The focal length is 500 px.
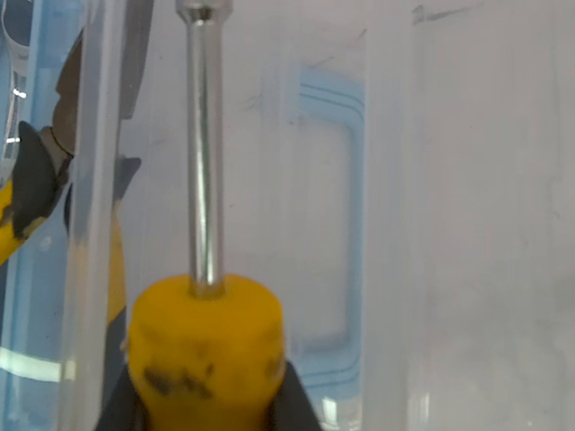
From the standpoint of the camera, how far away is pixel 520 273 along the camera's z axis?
0.251m

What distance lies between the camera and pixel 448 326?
9.68 inches

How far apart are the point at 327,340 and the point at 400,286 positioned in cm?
3.9

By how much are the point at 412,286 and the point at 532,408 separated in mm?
69

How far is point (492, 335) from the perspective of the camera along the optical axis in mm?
250

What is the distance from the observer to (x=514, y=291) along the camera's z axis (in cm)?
25.1

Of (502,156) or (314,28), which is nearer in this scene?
(314,28)

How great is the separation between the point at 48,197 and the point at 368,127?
14.9 centimetres

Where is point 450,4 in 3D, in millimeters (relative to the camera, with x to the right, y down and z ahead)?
(75, -93, 236)

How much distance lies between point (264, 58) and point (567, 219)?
0.498ft

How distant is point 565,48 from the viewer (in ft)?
0.815

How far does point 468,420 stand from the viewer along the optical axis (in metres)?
0.250

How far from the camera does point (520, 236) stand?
0.819ft

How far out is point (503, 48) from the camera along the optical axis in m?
0.242

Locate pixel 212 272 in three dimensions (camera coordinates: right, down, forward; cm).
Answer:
(-1.3, 0.8, 8.6)

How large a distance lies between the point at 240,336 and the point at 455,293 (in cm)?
18.3

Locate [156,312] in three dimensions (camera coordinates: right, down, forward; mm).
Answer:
(-21, 14, 81)

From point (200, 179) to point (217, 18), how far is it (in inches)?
1.02

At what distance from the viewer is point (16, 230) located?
12.4 cm
